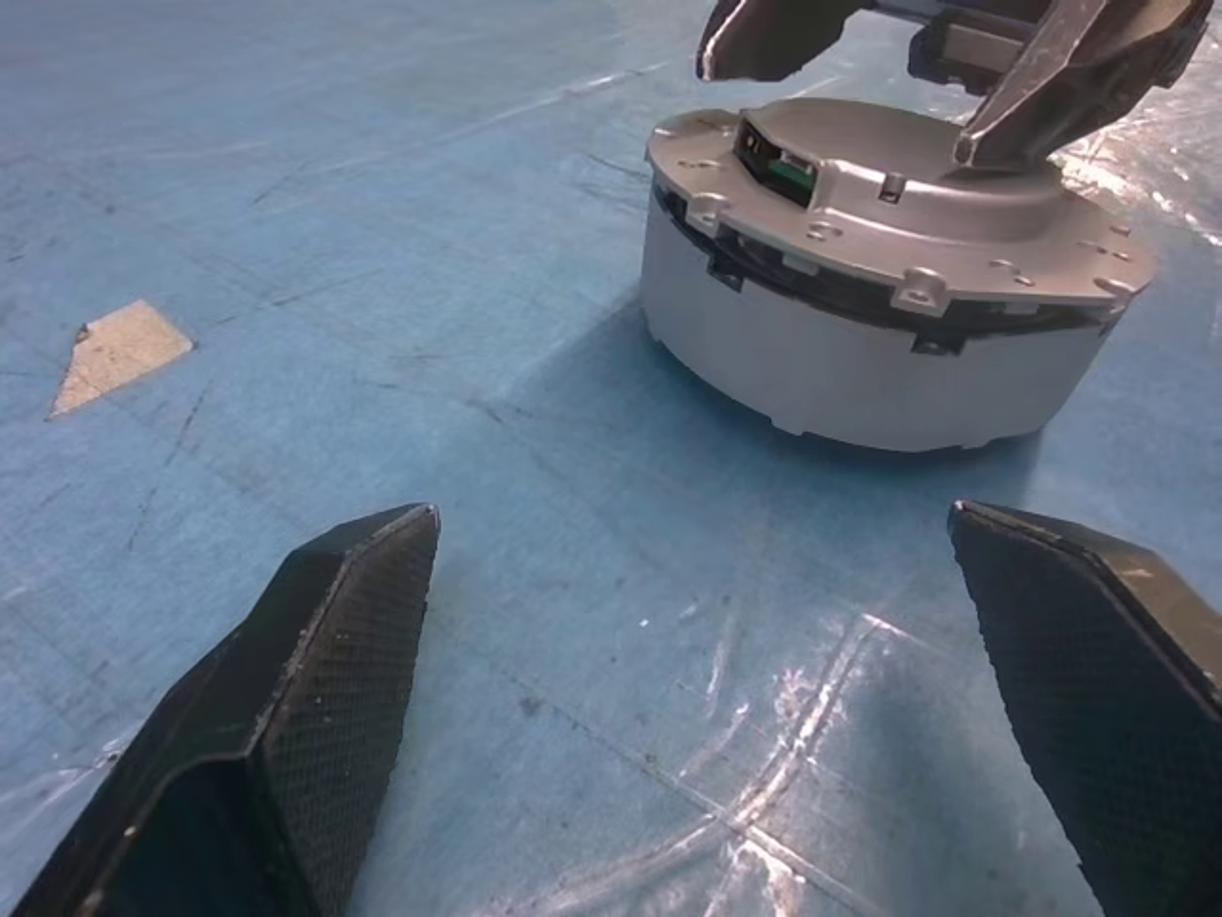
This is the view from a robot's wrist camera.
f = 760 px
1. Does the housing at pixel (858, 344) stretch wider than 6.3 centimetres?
Yes.
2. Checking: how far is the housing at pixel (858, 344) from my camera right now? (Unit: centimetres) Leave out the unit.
12.2
